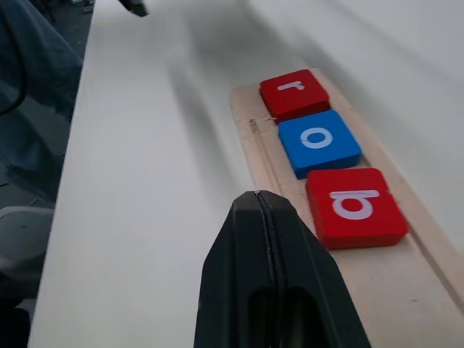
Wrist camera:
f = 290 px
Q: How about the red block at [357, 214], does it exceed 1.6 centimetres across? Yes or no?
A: Yes
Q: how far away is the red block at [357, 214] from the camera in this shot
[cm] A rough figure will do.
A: 11 centimetres
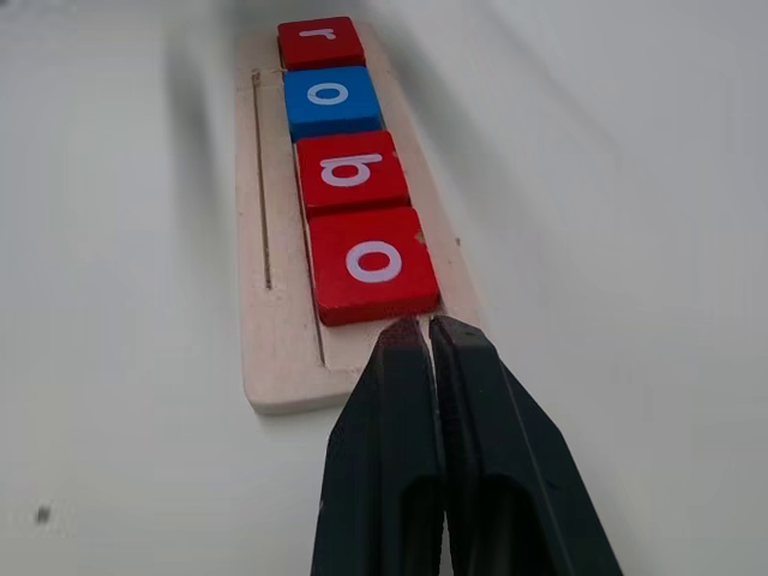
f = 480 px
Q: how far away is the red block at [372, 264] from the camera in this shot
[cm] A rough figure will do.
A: 12 centimetres
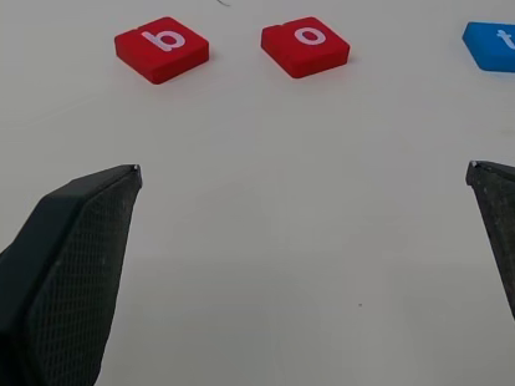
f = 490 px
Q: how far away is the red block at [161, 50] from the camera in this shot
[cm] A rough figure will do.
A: 22 centimetres
